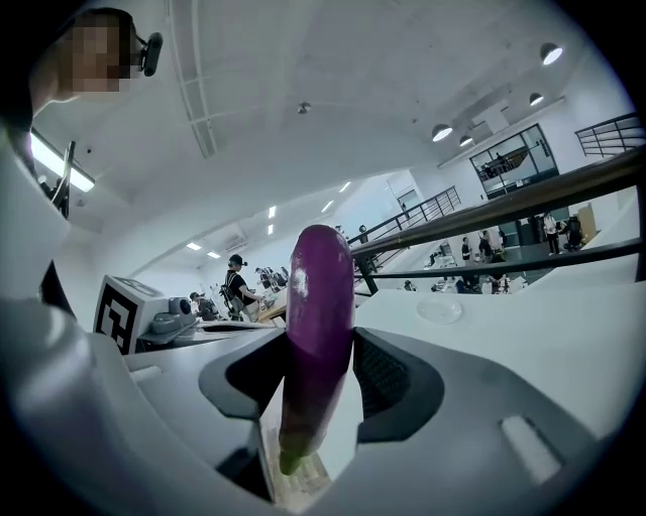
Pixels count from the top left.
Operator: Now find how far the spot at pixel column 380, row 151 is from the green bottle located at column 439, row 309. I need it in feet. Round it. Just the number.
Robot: not in frame
Operator: Quick one: depth of the spot at pixel column 361, row 116, in feet? Round it. Just the number.
Robot: 9
Operator: Estimate the true distance between the eggplant located at column 319, row 321 and the spot at pixel column 415, row 176. I need it in feet. Round it. Just the number.
Robot: 19
